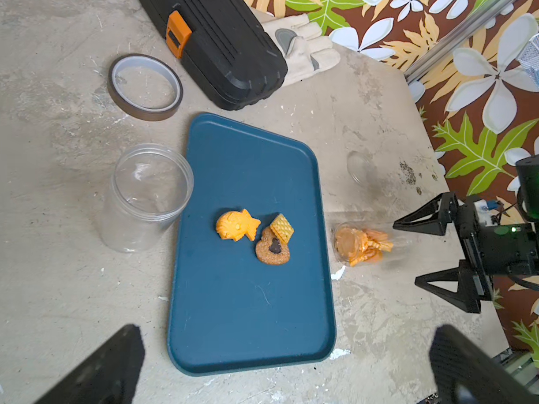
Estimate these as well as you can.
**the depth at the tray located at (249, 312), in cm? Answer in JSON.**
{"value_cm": 36.0}

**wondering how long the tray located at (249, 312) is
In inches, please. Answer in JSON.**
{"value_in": 12.1}

